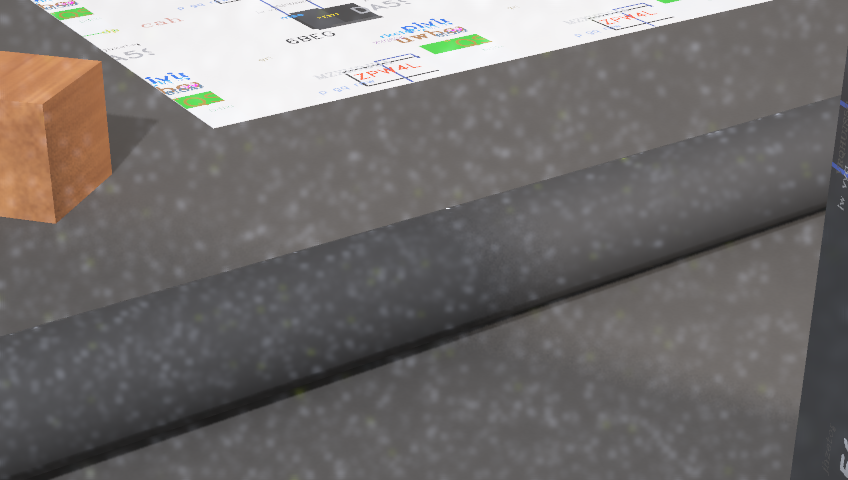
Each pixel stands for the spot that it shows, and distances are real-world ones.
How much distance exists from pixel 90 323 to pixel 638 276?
0.418ft

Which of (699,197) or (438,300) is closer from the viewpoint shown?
(438,300)

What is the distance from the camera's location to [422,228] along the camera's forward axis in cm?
30.0

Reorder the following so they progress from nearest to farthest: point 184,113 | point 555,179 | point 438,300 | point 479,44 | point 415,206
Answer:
1. point 438,300
2. point 555,179
3. point 415,206
4. point 184,113
5. point 479,44

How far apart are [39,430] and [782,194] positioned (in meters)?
0.174

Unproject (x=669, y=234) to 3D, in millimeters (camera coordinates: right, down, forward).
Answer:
(52, -1, 326)

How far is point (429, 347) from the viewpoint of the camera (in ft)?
1.015

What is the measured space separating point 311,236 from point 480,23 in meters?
0.162

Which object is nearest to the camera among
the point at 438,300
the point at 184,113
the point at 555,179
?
the point at 438,300

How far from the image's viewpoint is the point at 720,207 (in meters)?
0.333

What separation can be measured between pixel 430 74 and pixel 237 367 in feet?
0.639

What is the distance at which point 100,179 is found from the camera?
14.96 inches

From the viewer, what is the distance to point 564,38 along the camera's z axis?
0.481 meters

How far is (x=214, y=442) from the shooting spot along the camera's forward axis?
10.97 inches

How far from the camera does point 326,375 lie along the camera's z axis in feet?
0.955

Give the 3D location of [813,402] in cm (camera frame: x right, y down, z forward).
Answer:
(5.4, 2.3, 21.2)

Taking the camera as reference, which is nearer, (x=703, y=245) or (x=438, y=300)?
(x=438, y=300)

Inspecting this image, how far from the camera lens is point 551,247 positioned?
0.309m

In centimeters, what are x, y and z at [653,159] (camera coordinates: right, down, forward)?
(5.0, -1.7, 33.2)

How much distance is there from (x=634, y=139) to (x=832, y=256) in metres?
0.207

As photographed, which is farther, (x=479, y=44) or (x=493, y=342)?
(x=479, y=44)

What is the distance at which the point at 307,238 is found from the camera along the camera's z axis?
0.354 metres

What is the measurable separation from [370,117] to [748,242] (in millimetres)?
118
